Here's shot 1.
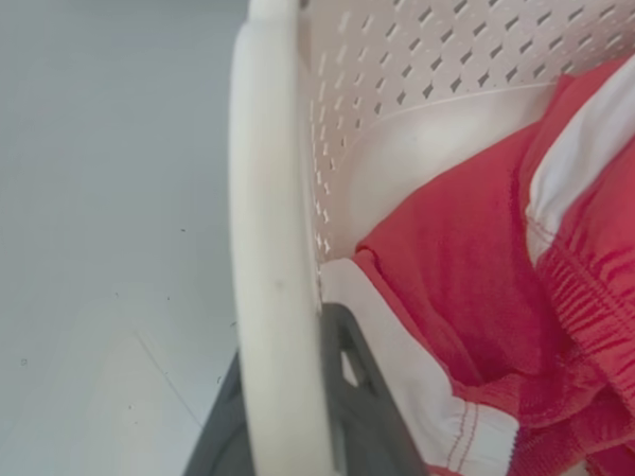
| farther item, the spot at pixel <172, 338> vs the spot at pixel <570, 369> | the spot at pixel <172, 338> |
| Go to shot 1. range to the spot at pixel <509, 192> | 18 cm |
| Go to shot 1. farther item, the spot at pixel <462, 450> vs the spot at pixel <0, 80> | the spot at pixel <0, 80> |
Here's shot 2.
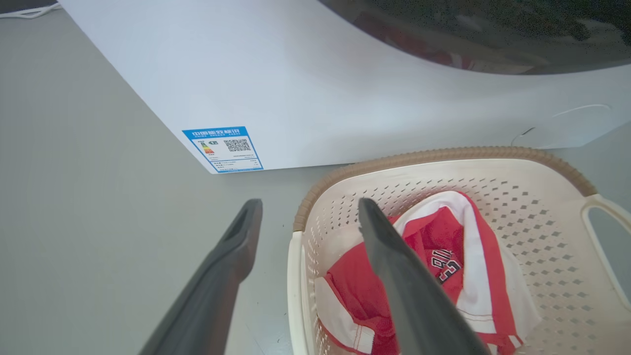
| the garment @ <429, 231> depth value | 29 cm |
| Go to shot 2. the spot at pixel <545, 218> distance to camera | 25 cm |
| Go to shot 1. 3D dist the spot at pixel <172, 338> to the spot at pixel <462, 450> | 14 cm |
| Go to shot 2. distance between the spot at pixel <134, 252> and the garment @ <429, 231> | 41 cm |
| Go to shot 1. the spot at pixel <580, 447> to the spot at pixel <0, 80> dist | 29 cm |
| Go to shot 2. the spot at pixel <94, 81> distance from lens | 49 cm |
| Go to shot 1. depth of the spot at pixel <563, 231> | 16 cm |
